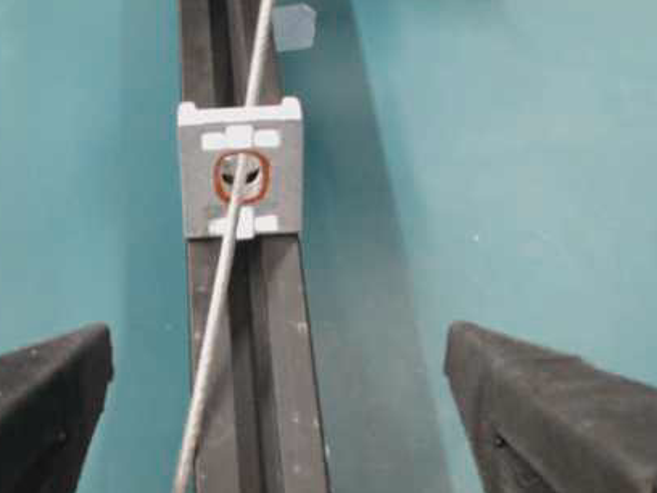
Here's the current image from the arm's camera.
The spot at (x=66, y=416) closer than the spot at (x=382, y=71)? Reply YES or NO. YES
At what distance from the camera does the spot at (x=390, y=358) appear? About 212 millimeters
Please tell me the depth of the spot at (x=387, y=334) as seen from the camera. About 216 millimeters
